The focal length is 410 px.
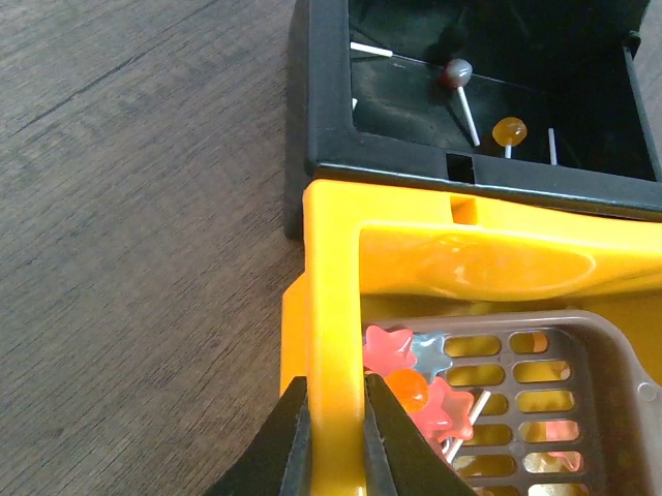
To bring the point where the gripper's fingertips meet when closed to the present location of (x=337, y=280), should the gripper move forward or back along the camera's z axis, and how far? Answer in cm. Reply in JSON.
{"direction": "back", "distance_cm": 1.7}

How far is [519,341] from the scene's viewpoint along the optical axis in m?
0.14

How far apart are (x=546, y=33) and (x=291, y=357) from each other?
18.2 cm

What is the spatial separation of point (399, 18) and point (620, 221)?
0.13 metres

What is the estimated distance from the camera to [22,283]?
127 mm

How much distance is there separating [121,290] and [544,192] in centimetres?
13.1

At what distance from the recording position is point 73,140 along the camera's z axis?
0.14 metres

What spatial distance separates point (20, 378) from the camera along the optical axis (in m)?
0.12

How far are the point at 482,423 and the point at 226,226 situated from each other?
115 millimetres

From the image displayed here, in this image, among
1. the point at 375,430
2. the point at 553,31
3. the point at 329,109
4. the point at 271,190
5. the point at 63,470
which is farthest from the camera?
the point at 553,31

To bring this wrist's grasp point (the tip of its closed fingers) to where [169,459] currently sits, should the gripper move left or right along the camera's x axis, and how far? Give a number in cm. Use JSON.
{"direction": "left", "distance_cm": 5.3}

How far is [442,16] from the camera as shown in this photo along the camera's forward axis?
0.18 meters

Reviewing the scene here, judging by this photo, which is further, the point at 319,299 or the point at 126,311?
the point at 126,311

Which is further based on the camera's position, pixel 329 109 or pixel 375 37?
pixel 375 37

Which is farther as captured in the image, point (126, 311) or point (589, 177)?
point (126, 311)

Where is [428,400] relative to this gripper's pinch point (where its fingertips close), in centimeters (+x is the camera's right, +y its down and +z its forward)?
(3.1, 1.6, 4.2)

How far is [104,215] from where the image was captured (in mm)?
140

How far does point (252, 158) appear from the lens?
0.16 m

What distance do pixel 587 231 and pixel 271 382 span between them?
108mm

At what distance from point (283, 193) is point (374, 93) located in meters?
0.07

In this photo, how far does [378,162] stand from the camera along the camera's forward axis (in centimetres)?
8.6

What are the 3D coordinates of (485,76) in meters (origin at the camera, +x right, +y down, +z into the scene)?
(0.079, -0.092, 0.213)

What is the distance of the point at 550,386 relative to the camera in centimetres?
14.3

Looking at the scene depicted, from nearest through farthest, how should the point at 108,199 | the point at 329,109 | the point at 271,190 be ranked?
the point at 329,109, the point at 108,199, the point at 271,190

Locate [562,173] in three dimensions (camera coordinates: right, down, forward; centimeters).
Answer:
(5.8, -2.0, 10.2)

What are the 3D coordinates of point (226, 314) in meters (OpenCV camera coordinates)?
(-0.039, 0.022, 0.143)

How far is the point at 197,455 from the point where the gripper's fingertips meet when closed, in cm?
6.4
